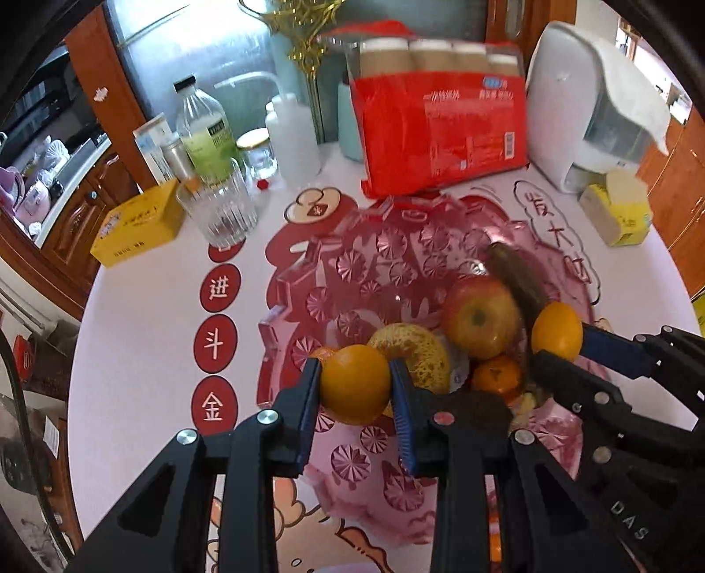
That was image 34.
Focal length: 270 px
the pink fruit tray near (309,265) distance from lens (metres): 0.21
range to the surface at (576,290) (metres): 0.18
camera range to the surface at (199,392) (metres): 0.23
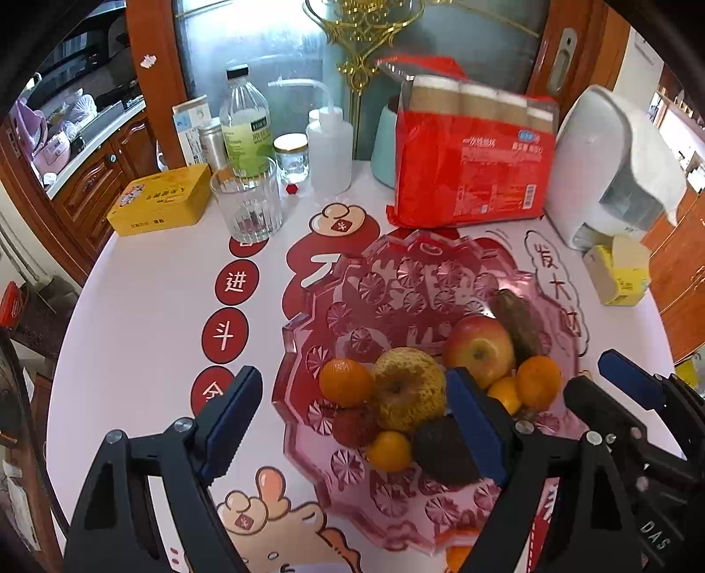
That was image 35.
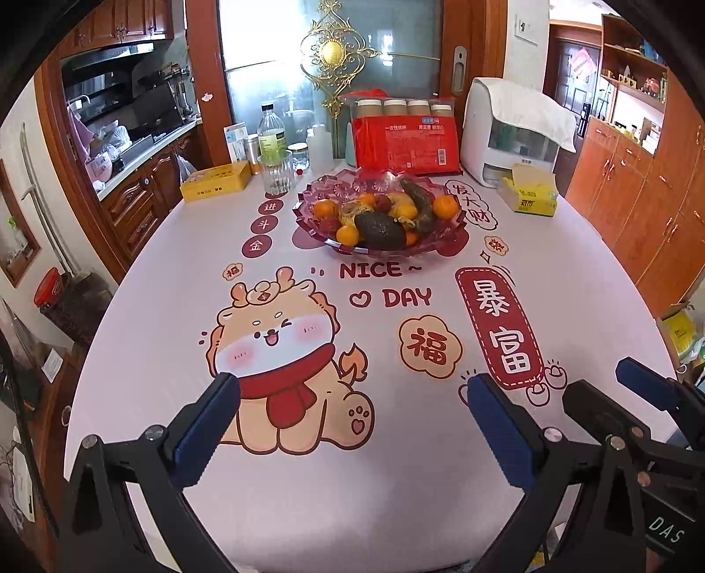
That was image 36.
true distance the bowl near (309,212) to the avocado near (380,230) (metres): 0.12
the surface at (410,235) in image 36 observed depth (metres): 0.41
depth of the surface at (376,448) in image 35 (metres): 0.17
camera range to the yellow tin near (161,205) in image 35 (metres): 0.31
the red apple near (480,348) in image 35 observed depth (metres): 0.21
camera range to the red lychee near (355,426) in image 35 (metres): 0.18
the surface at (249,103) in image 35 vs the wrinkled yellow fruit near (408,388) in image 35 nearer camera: wrinkled yellow fruit near (408,388) in image 35
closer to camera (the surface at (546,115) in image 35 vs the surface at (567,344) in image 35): surface at (567,344) in image 35
